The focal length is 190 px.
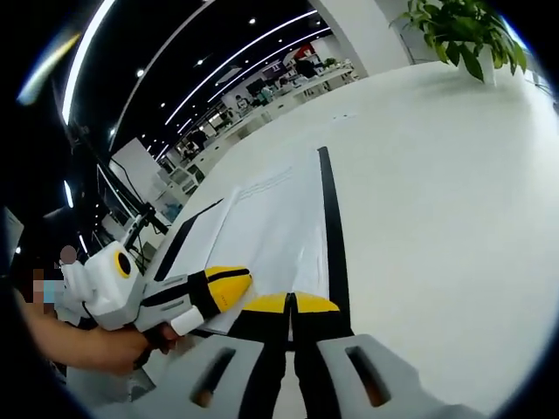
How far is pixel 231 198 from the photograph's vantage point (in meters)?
0.38

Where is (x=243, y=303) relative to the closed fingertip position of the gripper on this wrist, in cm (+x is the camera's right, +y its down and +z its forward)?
(-4.7, 2.8, 3.9)

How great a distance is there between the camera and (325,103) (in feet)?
2.07

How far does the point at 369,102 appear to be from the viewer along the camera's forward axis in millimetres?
399

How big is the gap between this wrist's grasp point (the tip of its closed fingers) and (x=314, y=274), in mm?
33

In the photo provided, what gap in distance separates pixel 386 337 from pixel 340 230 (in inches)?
4.33

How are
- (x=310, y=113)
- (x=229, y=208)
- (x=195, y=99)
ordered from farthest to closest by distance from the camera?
(x=195, y=99) > (x=310, y=113) > (x=229, y=208)

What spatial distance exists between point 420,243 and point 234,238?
0.766ft

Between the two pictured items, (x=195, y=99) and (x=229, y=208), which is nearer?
(x=229, y=208)

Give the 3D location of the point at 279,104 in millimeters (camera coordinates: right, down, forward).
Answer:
(-86, -1387, 2052)

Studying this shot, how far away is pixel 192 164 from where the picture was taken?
284.5 cm

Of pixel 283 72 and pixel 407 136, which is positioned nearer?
pixel 407 136

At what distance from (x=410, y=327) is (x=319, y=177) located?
217 millimetres

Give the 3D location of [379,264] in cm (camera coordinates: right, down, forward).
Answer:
(7.4, 4.1, 13.1)

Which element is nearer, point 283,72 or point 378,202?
point 378,202

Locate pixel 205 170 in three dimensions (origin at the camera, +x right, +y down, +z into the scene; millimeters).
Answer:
(-1301, -687, 2710)

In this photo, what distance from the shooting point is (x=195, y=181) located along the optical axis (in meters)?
2.91

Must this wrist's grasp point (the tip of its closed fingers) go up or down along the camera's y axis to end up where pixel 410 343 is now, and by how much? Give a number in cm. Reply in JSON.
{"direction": "down", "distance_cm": 2.2}

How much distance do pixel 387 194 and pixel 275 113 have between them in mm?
2350

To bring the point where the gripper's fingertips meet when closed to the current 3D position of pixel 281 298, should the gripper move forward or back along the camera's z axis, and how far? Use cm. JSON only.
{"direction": "back", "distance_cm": 2.6}

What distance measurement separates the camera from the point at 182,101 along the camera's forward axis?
13.630ft

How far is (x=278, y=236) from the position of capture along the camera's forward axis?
0.21 meters

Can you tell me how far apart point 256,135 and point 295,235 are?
0.82 meters

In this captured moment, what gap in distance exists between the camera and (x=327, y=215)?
20.0 cm

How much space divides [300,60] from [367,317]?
15.815 ft

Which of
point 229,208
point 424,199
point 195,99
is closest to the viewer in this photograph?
point 424,199

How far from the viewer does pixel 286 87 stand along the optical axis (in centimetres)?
360.5
